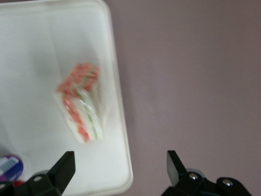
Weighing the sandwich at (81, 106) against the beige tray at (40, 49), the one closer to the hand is the sandwich.
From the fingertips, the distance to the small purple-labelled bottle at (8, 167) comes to 25.0 centimeters.
